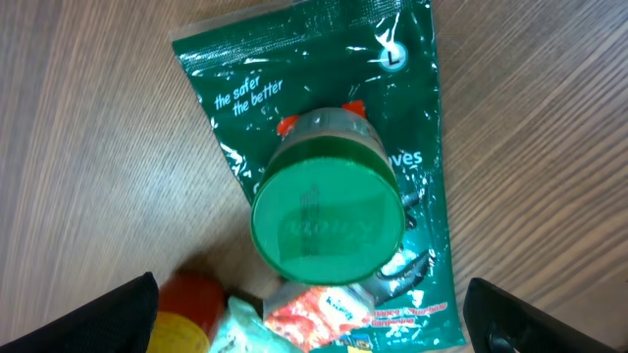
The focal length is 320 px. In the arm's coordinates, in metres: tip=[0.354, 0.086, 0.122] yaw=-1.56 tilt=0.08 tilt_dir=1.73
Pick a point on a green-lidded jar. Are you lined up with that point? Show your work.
Green-lidded jar: at (327, 216)
Spot straight below the gripper: (319, 218)
Error right in the image ≈ 0.003 m
Error up in the image ≈ 0.001 m
Image right, in the arm's axes = (cos(yaw), sin(yaw)) = (cos(-1.56), sin(-1.56)) = (0.011, -1.000)
Image up, in the arm's axes = (-sin(yaw), cos(yaw)) = (1.000, 0.011)
Move = error right * image right + error up * image up = 0.003 * (0.011, -1.000) + 0.001 * (1.000, 0.011) = (0.001, -0.003) m
New position = tip + move = (0.354, 0.086) + (0.001, -0.003) = (0.355, 0.083) m
Distance to move = sqrt(0.001^2 + (-0.003)^2) = 0.003 m
Lined up (within 0.02 m)? 0.003 < 0.02, so yes
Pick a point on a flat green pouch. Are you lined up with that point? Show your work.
Flat green pouch: at (412, 108)
Spot straight below the gripper: (319, 218)
Error right in the image ≈ 0.050 m
Error up in the image ≈ 0.027 m
Image right, in the arm's axes = (cos(yaw), sin(yaw)) = (cos(-1.56), sin(-1.56)) = (0.011, -1.000)
Image up, in the arm's axes = (-sin(yaw), cos(yaw)) = (1.000, 0.011)
Move = error right * image right + error up * image up = 0.050 * (0.011, -1.000) + 0.027 * (1.000, 0.011) = (0.028, -0.050) m
New position = tip + move = (0.354, 0.086) + (0.028, -0.050) = (0.382, 0.036) m
Distance to move = sqrt(0.028^2 + (-0.050)^2) = 0.057 m
Lined up (within 0.02 m)? 0.057 >= 0.02, so no
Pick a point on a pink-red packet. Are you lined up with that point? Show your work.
Pink-red packet: at (334, 316)
Spot straight below the gripper: (319, 218)
Error right in the image ≈ 0.009 m
Error up in the image ≈ -0.120 m
Image right, in the arm's axes = (cos(yaw), sin(yaw)) = (cos(-1.56), sin(-1.56)) = (0.011, -1.000)
Image up, in the arm's axes = (-sin(yaw), cos(yaw)) = (1.000, 0.011)
Move = error right * image right + error up * image up = 0.009 * (0.011, -1.000) + (-0.120) * (1.000, 0.011) = (-0.120, -0.010) m
New position = tip + move = (0.354, 0.086) + (-0.120, -0.010) = (0.234, 0.076) m
Distance to move = sqrt((-0.120)^2 + (-0.010)^2) = 0.120 m
Lined up (within 0.02 m)? 0.120 >= 0.02, so no
